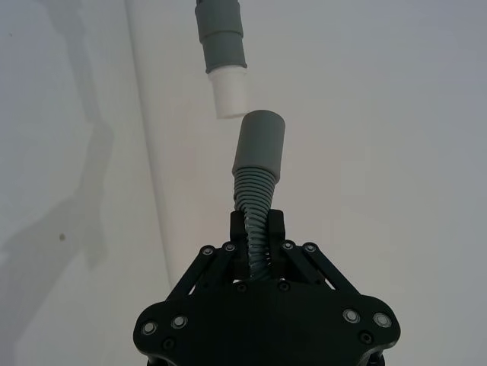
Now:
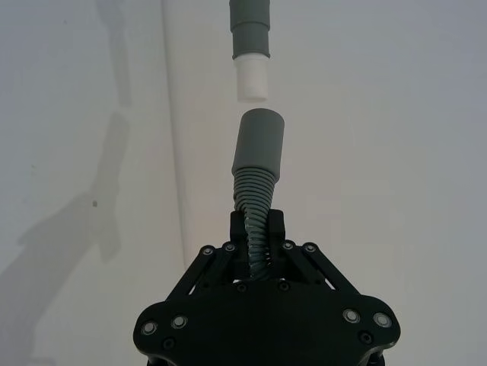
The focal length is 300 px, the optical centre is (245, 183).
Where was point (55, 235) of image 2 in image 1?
[10, 289]
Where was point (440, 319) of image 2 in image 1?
[433, 319]
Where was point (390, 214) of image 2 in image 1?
[379, 217]
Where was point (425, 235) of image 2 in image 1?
[415, 236]
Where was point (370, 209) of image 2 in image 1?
[358, 212]
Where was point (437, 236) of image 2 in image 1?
[426, 236]
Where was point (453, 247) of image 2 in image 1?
[443, 246]
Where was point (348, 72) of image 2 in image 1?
[328, 71]
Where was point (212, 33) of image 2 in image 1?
[183, 35]
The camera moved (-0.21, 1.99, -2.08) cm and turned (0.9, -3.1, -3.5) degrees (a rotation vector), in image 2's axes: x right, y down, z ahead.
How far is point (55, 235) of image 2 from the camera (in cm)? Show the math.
Same point in image 1: (10, 289)
Lens distortion: small
Corrected for the turn = (10, 289) rotated by (-0.9, 3.1, 3.5) degrees = (28, 276)
Parallax in y = 276 - 235 = 41 px
Pixels from centre = 276 - 183 = 93 px
Depth = (focal length * move down - pixels from centre * move ahead) / parallax = (300 * 1.99 - 93 * (-2.08)) / 41 = (597 - (-193.44)) / 41 = 790.44 / 41 = 19.3 cm
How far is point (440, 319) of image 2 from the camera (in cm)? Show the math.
Same point in image 1: (433, 319)
Lens distortion: small
Corrected for the turn = (433, 319) rotated by (-0.9, 3.1, 3.5) degrees = (449, 342)
Parallax in y = 342 - 319 = 23 px
Pixels from centre = 342 - 183 = 159 px
Depth = (focal length * move down - pixels from centre * move ahead) / parallax = (300 * 1.99 - 159 * (-2.08)) / 23 = (597 - (-330.72)) / 23 = 927.72 / 23 = 40.3 cm
